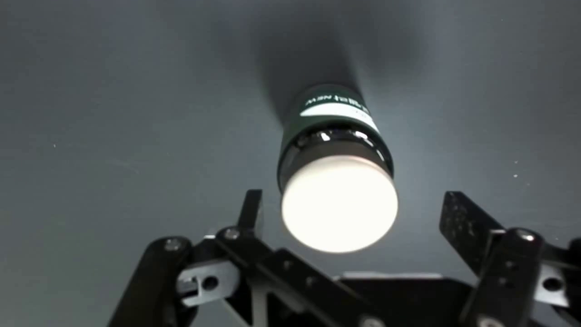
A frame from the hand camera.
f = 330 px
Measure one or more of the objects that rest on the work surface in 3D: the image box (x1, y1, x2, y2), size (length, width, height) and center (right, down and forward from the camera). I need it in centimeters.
dark bottle with white cap: [278, 84, 398, 253]; [5.4, 5.3, 12.0]; [2.4, -1.0, 20.3] cm

